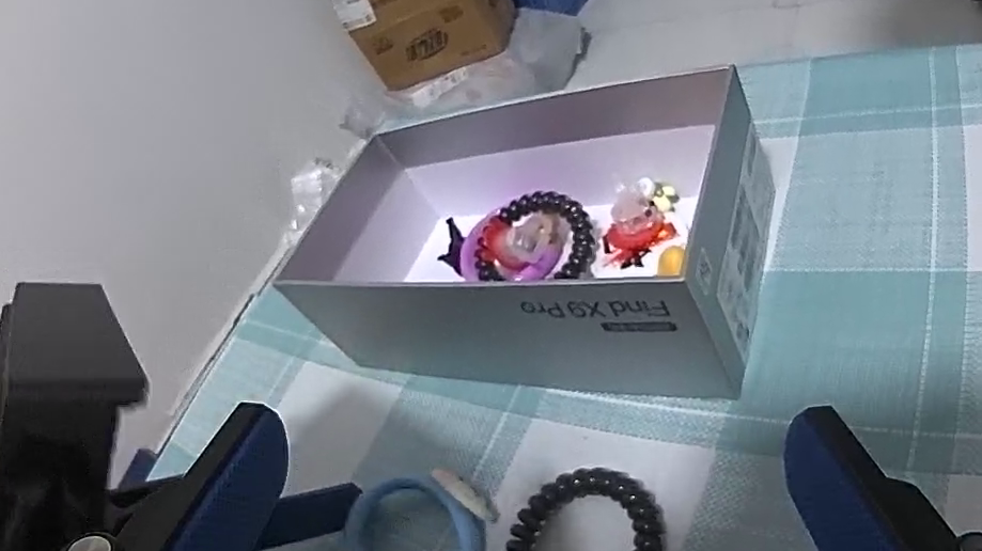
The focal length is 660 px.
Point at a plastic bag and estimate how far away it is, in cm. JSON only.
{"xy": [548, 43], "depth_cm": 120.3}
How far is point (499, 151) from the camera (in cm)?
29.4
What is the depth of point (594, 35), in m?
1.33
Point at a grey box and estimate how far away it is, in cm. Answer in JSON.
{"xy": [619, 317], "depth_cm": 18.4}
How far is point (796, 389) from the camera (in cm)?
19.2
